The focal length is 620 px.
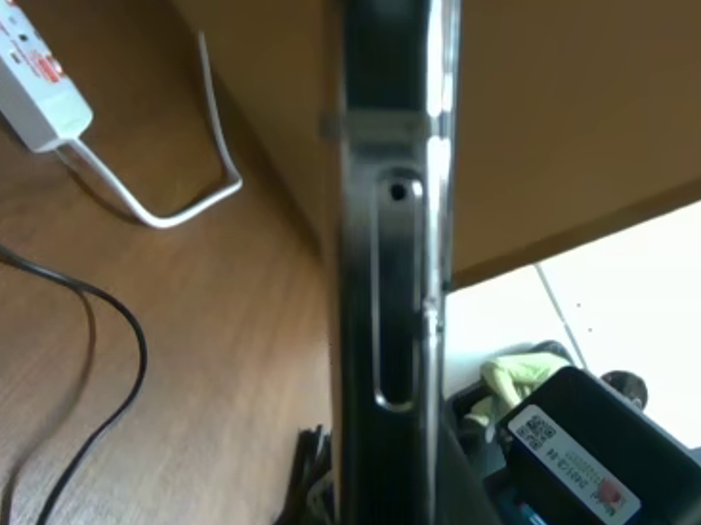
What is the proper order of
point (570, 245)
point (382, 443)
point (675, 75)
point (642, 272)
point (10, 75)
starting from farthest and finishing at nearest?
point (642, 272) > point (570, 245) > point (675, 75) > point (10, 75) > point (382, 443)

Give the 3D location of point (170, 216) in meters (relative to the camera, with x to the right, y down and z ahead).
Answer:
(-0.157, -0.041, 0.561)

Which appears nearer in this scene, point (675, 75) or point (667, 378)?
point (675, 75)

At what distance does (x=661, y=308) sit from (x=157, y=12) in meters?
2.689

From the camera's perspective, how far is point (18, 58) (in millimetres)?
423

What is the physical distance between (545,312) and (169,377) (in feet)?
7.967

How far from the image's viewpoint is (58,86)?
1.474 feet

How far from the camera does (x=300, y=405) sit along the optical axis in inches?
25.08

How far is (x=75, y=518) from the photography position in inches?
13.84

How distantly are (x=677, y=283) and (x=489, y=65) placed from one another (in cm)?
241.0

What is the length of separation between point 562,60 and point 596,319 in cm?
225.5

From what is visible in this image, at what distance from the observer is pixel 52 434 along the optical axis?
1.181ft

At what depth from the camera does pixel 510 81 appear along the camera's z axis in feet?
2.481

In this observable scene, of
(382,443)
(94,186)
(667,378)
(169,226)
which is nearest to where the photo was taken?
(382,443)

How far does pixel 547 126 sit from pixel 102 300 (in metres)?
0.581

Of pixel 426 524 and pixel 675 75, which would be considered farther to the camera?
pixel 675 75

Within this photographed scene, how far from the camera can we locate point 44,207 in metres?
0.427

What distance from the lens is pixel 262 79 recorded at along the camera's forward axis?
80.5 cm

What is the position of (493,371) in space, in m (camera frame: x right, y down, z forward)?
(0.592, 0.446, 2.529)

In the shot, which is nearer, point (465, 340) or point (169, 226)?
point (169, 226)

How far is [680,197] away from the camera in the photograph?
2.654 feet

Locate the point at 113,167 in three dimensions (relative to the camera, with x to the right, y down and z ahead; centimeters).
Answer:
(-18.9, -7.7, 51.2)

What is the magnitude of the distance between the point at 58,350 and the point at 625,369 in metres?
2.969
